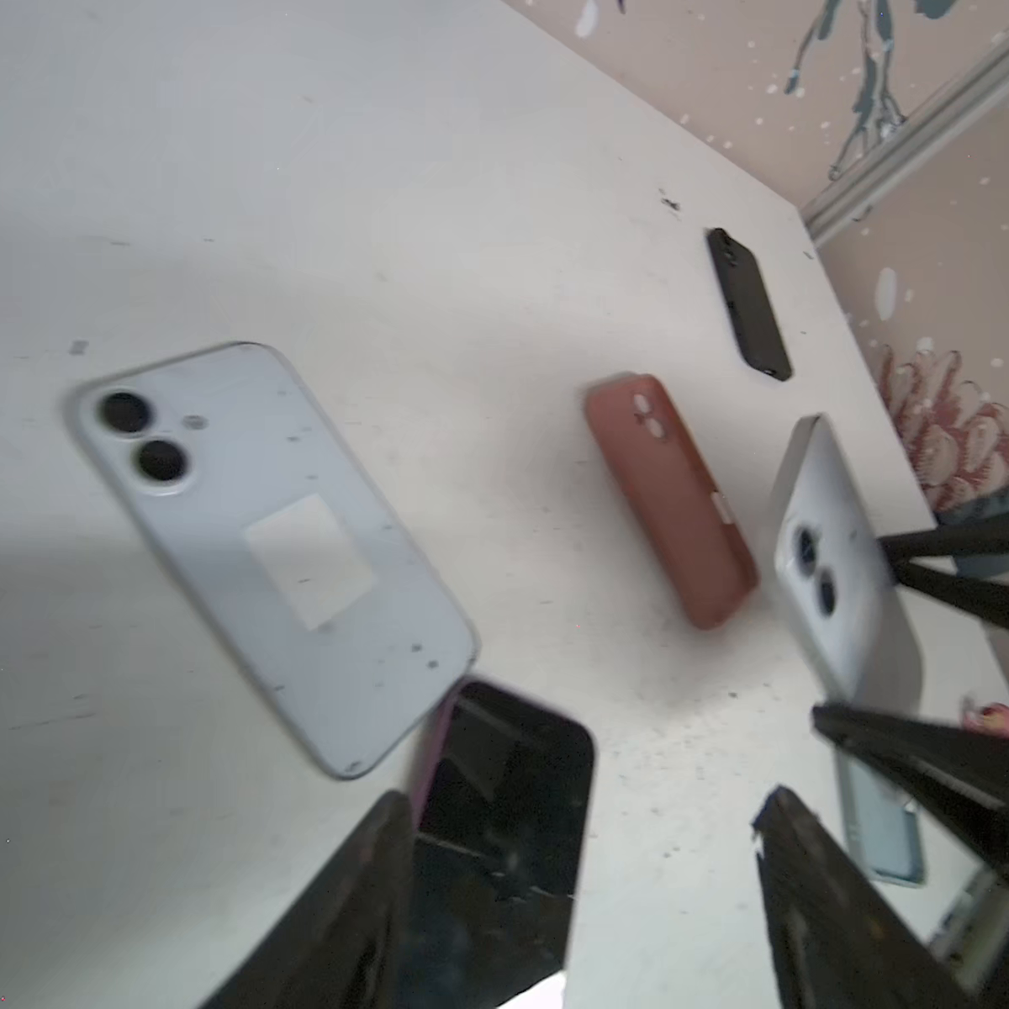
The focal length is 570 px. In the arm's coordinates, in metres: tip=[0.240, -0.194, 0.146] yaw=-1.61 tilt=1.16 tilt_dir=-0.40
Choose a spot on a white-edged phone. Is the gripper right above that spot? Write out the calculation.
White-edged phone: pixel (213, 446)
Spot straight below the gripper: (314, 850)
Error right in the picture ≈ -0.063 m
Error up in the picture ≈ 0.111 m
Picture right, in the arm's axes = (cos(yaw), sin(yaw)) = (cos(-1.61), sin(-1.61)) = (-0.039, -0.999)
Picture up, in the arm's axes = (-sin(yaw), cos(yaw)) = (0.999, -0.039)
Move = error right * picture right + error up * picture up = -0.063 * (-0.039, -0.999) + 0.111 * (0.999, -0.039) = (0.113, 0.059) m
New position = tip + move = (0.240, -0.194) + (0.113, 0.059) = (0.353, -0.135) m
Distance to move = sqrt(0.113^2 + 0.059^2) = 0.127 m
Lined up (within 0.02 m)? 0.127 >= 0.02, so no
